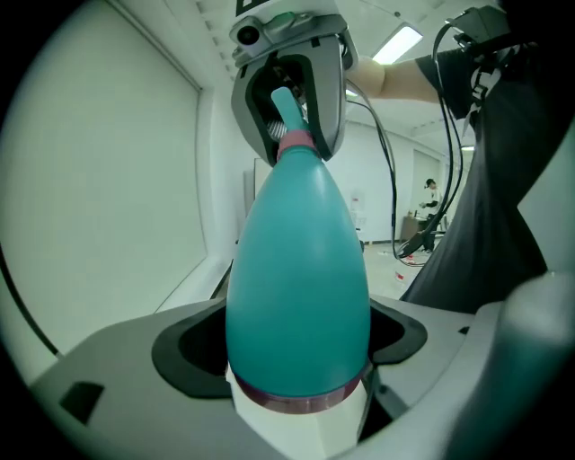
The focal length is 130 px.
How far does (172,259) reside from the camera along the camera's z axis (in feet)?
3.42

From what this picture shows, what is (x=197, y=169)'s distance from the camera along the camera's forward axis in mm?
1407

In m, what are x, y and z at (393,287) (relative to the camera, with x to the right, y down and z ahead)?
(1.472, 0.840, 1.632)

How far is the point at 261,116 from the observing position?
8.6 cm

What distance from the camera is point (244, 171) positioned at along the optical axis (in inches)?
93.53

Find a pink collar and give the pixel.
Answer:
[296, 141]

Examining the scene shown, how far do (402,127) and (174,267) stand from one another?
464.7 centimetres

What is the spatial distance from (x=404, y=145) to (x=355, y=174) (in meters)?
1.64

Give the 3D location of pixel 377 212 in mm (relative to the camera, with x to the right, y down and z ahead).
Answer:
(1873, -399, 2713)

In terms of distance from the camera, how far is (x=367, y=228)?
110.08 inches

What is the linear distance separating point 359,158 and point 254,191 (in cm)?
213.4

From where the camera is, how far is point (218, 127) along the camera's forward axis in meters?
1.48

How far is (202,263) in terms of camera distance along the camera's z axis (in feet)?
4.96

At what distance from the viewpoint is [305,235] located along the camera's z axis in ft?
0.21

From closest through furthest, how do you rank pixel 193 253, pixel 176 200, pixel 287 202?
pixel 287 202, pixel 176 200, pixel 193 253

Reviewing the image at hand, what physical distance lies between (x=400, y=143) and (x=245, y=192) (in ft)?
11.85

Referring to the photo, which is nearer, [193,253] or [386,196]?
[193,253]

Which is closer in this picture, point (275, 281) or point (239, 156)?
point (275, 281)
